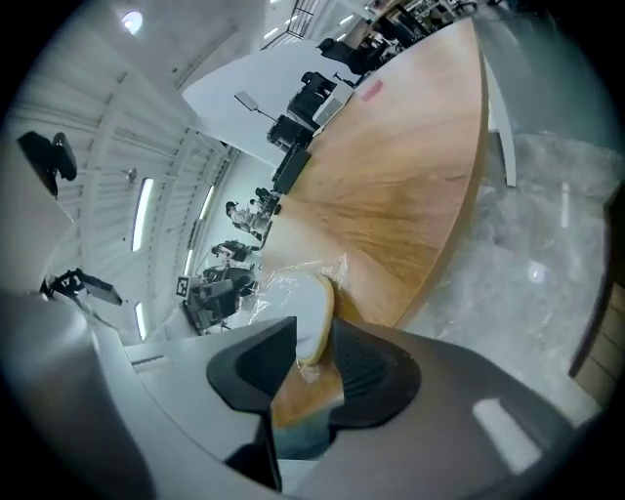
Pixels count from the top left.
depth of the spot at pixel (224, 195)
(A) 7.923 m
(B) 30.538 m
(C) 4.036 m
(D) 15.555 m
(C) 4.036 m
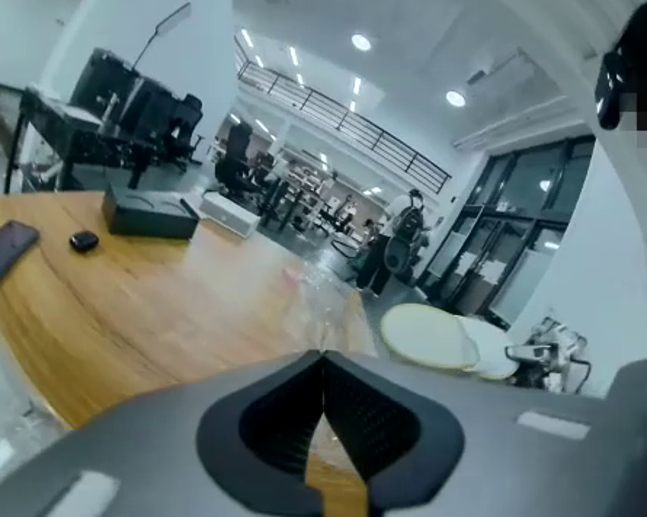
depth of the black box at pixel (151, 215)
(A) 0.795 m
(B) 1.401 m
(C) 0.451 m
(C) 0.451 m
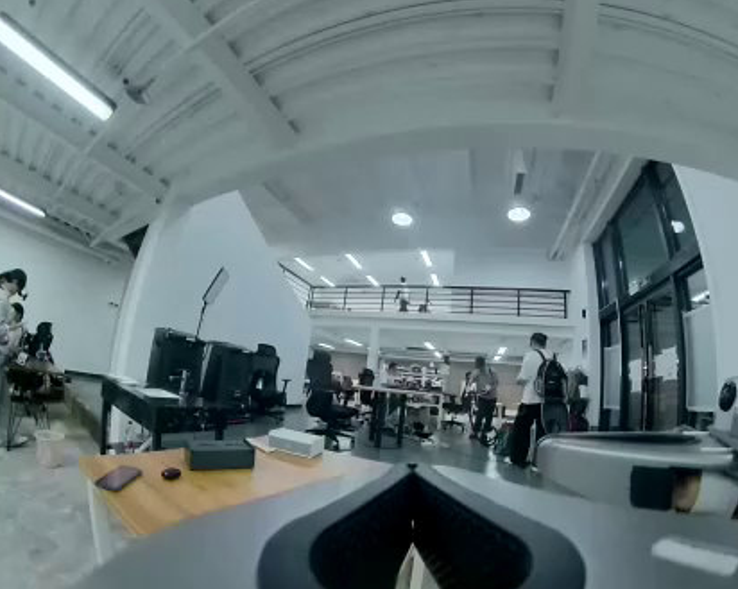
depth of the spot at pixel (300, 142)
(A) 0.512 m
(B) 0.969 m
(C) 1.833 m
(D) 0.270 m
(C) 1.833 m
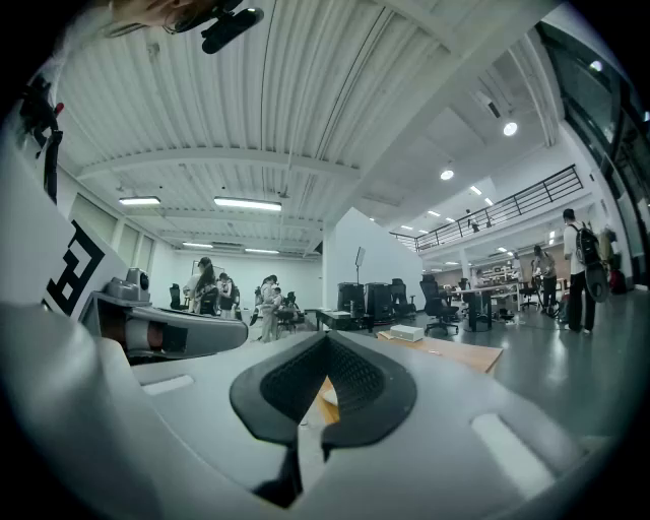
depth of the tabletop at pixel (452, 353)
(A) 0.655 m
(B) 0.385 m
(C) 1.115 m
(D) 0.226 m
(A) 0.655 m
